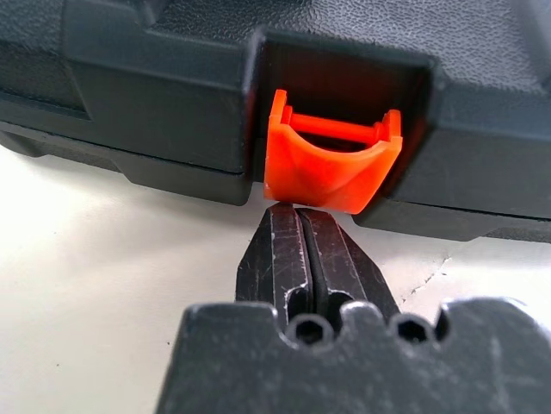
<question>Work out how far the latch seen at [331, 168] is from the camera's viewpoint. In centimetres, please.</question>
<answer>The depth is 6.7cm.</answer>
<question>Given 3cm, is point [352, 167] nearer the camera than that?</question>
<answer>no</answer>
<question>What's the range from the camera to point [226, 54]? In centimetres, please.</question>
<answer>Its depth is about 6.0cm.</answer>
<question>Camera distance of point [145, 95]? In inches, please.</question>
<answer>Estimated at 2.5in.</answer>
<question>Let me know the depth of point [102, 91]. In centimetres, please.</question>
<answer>I'd say 6.6cm.</answer>
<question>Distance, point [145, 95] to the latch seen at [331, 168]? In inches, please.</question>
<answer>They're about 1.5in apart.</answer>
